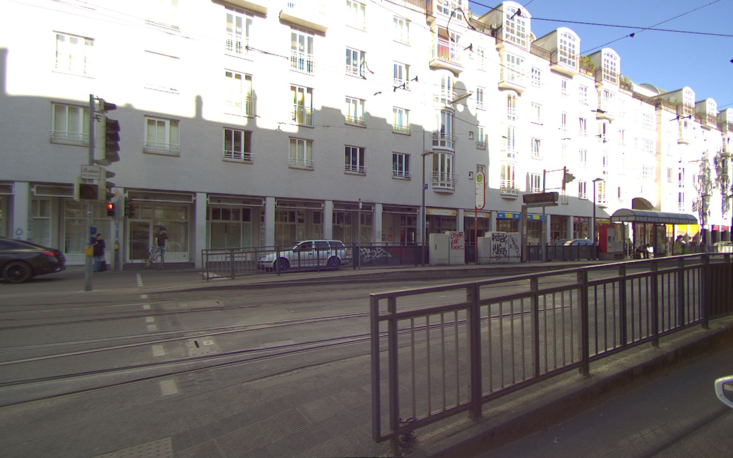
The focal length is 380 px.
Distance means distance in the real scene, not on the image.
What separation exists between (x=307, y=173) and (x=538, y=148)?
20558mm

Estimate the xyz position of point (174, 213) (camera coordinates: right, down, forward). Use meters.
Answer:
(-10.32, -0.95, 19.94)

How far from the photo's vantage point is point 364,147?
22328 millimetres

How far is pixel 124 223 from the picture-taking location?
18.7 m

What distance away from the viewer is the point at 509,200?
29.0m

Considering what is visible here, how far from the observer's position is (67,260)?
12472 mm

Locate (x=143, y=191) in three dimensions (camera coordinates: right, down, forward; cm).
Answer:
(-1144, -198, 1906)

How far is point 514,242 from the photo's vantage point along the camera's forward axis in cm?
1780

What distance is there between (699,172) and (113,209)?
61956 mm

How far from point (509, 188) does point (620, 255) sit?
10.1 m

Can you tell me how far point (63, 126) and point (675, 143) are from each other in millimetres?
56434

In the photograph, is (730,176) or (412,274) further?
(730,176)

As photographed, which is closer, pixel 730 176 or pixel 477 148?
pixel 477 148

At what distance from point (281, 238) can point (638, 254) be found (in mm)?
20349

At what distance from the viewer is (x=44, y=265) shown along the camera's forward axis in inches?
472

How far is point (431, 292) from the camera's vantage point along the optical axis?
979 cm

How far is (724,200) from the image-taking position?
166 feet

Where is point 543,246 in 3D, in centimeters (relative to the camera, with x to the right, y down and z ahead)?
(921, 74, 1983)

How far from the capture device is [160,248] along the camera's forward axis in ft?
55.8

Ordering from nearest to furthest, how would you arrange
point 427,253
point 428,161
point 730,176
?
point 427,253, point 428,161, point 730,176

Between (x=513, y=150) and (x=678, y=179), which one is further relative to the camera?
(x=678, y=179)

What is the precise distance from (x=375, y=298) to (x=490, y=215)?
2122cm

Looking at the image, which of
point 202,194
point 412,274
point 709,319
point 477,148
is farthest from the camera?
point 477,148
